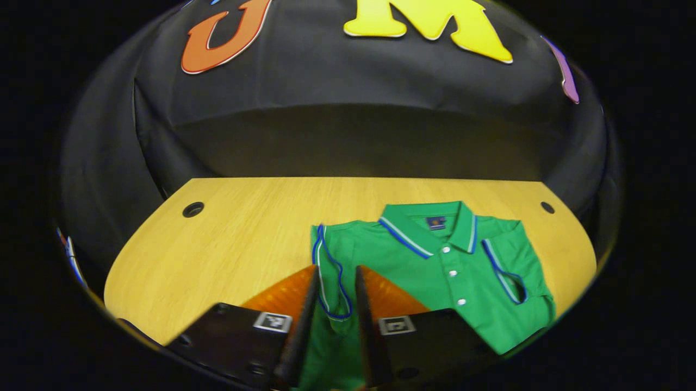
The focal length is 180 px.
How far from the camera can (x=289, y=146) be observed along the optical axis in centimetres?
29.3

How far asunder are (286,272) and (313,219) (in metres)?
0.11

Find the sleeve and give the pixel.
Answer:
[508, 260]

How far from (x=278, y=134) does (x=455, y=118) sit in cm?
30.1

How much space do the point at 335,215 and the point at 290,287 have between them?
18.7 centimetres

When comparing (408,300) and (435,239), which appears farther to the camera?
(435,239)

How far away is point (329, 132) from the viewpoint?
0.26 metres

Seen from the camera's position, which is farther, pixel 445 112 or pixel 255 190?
pixel 255 190

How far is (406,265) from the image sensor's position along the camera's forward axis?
0.20 metres

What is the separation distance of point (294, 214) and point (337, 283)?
155mm

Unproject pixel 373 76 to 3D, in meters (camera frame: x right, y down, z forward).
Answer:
(0.038, -0.193, 0.184)

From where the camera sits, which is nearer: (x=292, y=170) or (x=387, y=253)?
(x=387, y=253)

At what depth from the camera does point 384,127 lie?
0.814 ft

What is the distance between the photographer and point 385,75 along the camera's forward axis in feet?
0.60

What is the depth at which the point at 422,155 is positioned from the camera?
29.0 cm

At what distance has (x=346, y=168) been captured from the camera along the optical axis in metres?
0.33

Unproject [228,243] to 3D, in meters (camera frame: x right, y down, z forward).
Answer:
(-0.197, 0.085, 0.235)

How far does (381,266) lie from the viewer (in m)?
0.20
